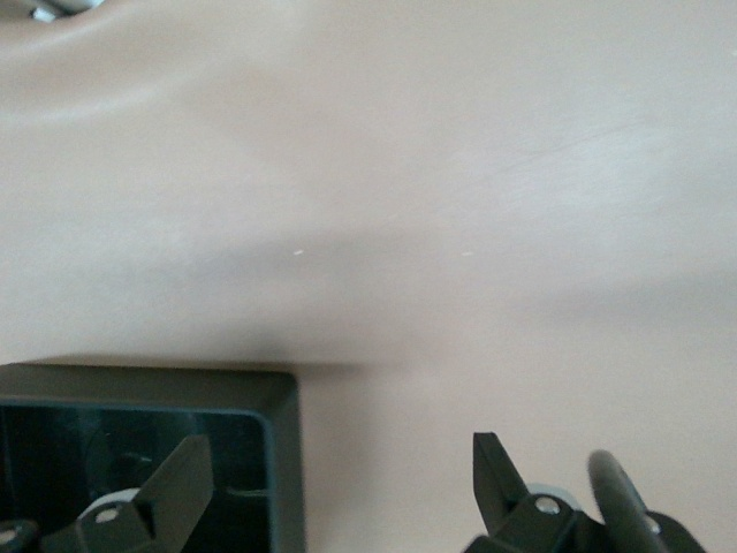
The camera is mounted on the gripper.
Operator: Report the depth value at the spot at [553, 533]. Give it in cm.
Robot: 9.4
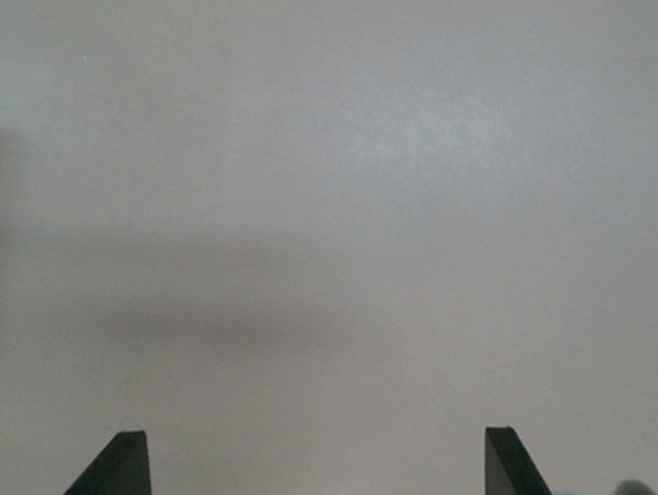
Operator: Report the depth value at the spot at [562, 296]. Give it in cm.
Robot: 62.6
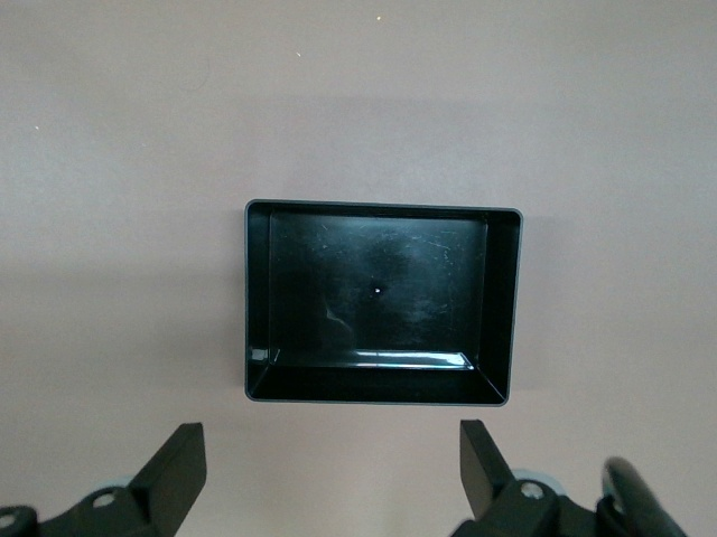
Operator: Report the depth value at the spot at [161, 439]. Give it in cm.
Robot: 62.6
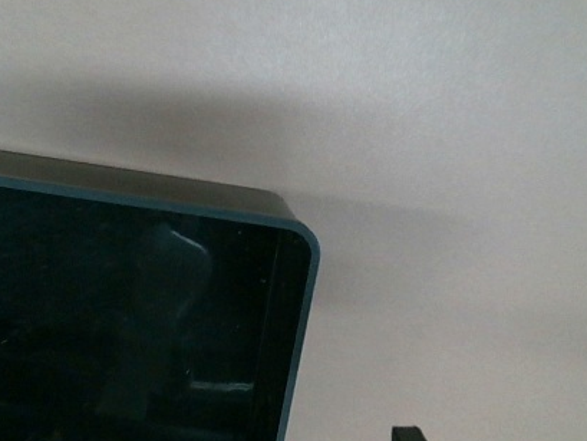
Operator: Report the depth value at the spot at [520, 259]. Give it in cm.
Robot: 33.6
